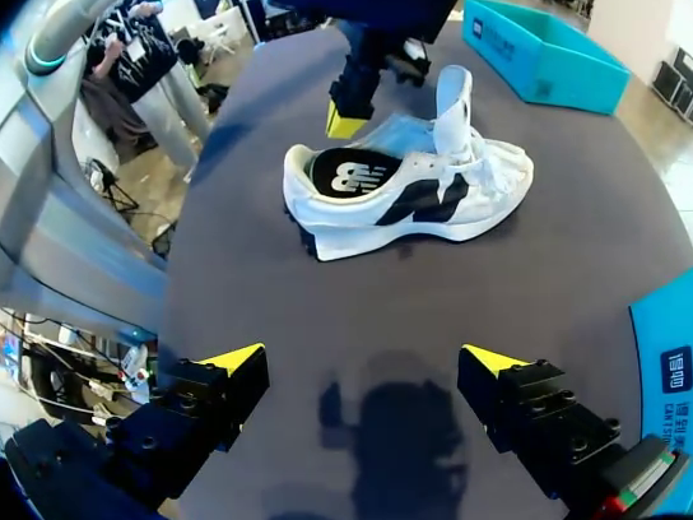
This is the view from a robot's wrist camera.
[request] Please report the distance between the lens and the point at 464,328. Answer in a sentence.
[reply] The point at 464,328 has a depth from the camera of 245 mm.
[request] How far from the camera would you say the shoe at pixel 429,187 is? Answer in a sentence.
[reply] The picture puts the shoe at pixel 429,187 at a depth of 230 mm.
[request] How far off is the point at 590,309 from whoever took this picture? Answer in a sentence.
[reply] The camera sees the point at 590,309 at a depth of 216 mm.
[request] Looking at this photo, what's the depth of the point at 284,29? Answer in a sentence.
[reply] From the lens, the point at 284,29 is about 2570 mm away.
